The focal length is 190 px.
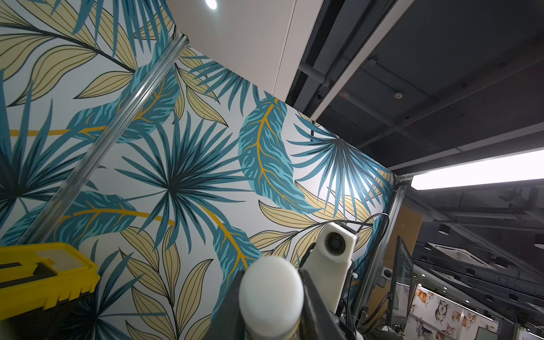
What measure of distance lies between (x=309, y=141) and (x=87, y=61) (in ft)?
2.302

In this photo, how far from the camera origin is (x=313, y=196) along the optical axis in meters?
0.725

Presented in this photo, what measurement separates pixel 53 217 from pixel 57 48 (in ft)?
1.520

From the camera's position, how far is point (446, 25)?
1970mm

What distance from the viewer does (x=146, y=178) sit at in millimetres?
653

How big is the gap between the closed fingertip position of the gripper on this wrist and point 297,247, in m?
0.636

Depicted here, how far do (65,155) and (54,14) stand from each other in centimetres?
34.1

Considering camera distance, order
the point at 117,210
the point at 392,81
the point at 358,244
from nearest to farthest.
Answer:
the point at 117,210
the point at 358,244
the point at 392,81

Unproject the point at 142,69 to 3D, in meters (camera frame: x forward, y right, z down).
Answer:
(0.659, -0.446, -0.324)

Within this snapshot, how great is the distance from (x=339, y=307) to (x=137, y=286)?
2.046ft

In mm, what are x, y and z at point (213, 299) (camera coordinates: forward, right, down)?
(623, -190, 398)

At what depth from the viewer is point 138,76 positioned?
0.660 metres

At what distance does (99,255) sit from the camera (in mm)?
598

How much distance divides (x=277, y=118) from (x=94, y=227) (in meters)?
0.709

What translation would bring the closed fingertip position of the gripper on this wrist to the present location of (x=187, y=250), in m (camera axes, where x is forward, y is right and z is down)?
(0.538, -0.279, 0.201)

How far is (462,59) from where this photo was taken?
7.105 ft

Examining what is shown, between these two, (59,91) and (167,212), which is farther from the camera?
(167,212)

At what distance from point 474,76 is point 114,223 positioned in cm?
355.5

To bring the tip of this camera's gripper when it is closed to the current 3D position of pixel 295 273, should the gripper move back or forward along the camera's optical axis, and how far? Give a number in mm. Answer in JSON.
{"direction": "back", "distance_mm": 23}

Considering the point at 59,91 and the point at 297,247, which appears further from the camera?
the point at 297,247

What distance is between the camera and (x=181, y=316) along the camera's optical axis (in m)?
0.603

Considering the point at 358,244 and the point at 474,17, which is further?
the point at 474,17

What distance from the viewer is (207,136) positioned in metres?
0.702

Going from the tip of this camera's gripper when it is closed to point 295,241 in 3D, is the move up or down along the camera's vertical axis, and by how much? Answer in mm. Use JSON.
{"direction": "down", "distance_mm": 195}

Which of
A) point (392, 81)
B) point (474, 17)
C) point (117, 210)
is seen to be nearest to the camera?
point (117, 210)

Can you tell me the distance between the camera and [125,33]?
54.9 centimetres

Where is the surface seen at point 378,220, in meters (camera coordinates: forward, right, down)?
(0.756, 0.427, 0.188)
